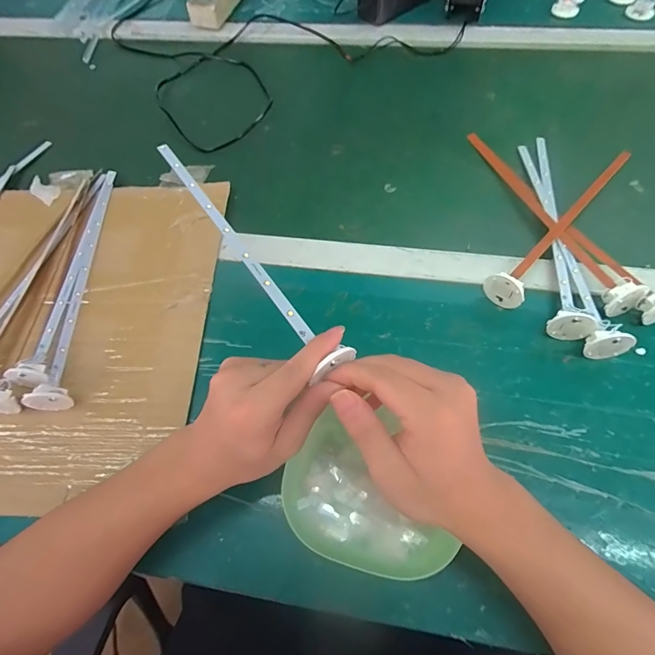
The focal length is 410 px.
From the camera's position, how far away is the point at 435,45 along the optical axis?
0.62m

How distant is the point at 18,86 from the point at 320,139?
604mm

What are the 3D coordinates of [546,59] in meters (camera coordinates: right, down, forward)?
(0.314, -0.384, 0.580)

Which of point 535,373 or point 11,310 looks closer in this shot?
point 535,373

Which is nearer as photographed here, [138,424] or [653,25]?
[138,424]

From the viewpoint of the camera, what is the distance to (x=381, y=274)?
0.43m

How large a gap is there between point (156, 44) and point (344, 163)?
0.44 meters

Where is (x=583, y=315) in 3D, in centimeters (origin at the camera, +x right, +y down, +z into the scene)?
(22.6, -1.0, 35.7)

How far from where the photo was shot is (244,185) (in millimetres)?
507

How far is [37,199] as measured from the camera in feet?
1.67

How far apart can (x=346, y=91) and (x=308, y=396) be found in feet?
1.65

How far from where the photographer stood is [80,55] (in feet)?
2.26

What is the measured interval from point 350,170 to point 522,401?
339mm

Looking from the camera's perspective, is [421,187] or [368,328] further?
[421,187]

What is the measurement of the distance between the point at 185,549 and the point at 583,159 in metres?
0.60

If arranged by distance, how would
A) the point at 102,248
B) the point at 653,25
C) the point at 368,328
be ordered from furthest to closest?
the point at 653,25
the point at 102,248
the point at 368,328

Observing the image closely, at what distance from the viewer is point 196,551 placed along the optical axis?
1.076ft

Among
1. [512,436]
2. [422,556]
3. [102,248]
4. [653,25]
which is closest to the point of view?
[422,556]

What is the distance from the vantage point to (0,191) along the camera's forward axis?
1.778ft

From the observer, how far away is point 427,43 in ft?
2.03

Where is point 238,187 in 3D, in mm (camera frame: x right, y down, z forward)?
(-111, -175, 508)

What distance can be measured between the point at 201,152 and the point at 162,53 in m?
0.26

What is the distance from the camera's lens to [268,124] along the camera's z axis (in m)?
0.56
